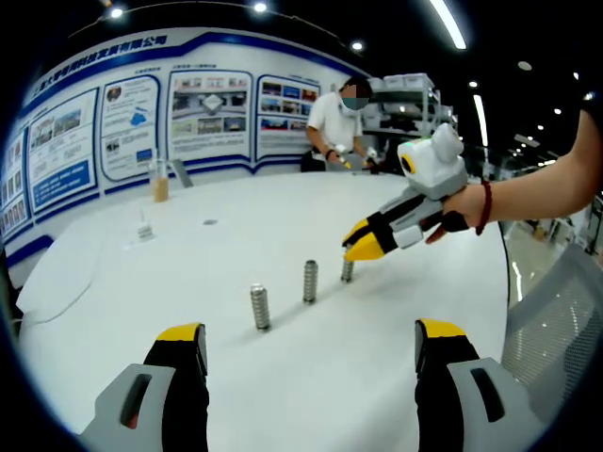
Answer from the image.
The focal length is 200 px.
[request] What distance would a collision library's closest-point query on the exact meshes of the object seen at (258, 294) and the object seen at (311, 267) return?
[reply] 56 mm.
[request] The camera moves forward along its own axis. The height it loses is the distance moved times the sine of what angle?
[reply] 23°.
